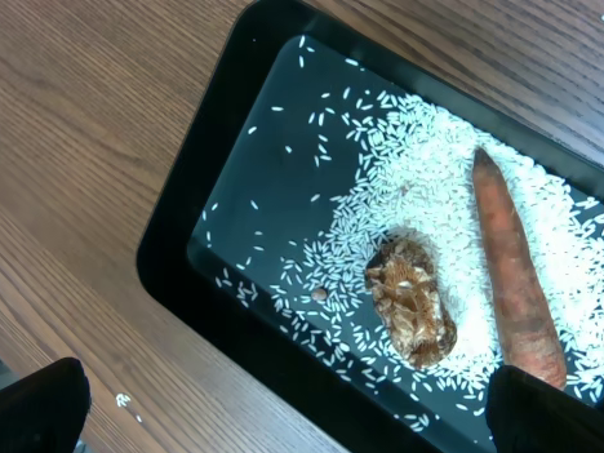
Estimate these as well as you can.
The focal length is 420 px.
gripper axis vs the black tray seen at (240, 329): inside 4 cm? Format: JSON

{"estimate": false}

